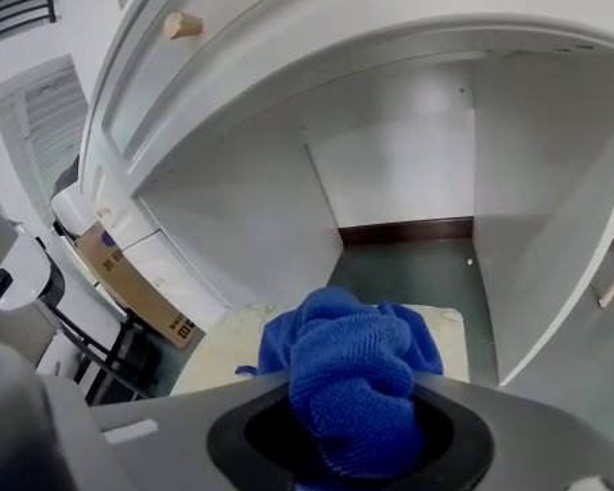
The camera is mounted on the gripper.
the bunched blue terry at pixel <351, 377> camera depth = 0.062 m
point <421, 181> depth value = 0.636 m
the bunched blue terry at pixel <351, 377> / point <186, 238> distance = 0.420 m
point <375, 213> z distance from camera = 0.805 m
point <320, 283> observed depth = 0.788 m
